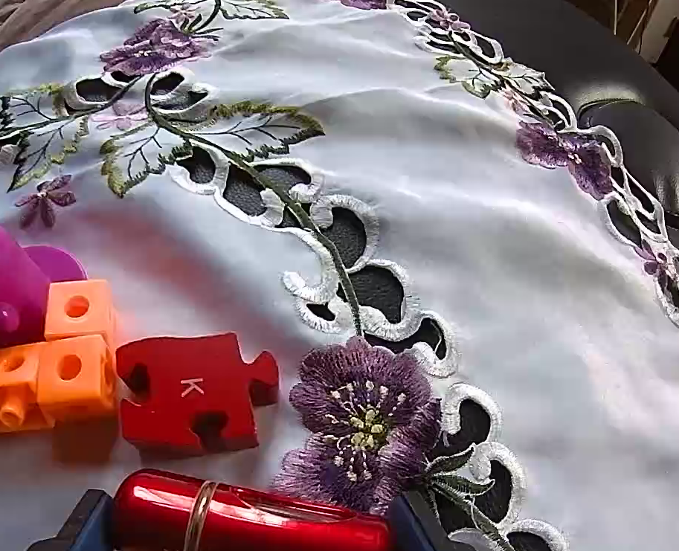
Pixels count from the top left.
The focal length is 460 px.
Input: So how far away from us is the spot at (567, 392) in this picture in centimeters? No need to be exact. Answer in a sentence.
Output: Its depth is about 15 centimeters.
Input: Where along the depth axis is the spot at (213, 62), counting from the camera in centimeters? No need to be exact. Tell me briefly.
Output: Maybe 22 centimeters.
Input: Need to know if the spot at (541, 330) is further from the camera than the spot at (29, 439).
Output: Yes
Input: Is the spot at (135, 494) in excess of 20 centimeters from the lens?
Output: No
Input: Find the distance between the spot at (567, 392) and the spot at (566, 491). Answer in centimeters. No need to be exact. Tell me briefly.
Output: 3 centimeters or so.
Input: Is the distance from the camera to the spot at (566, 491) smaller than the distance from the camera to the spot at (211, 232)?
Output: Yes
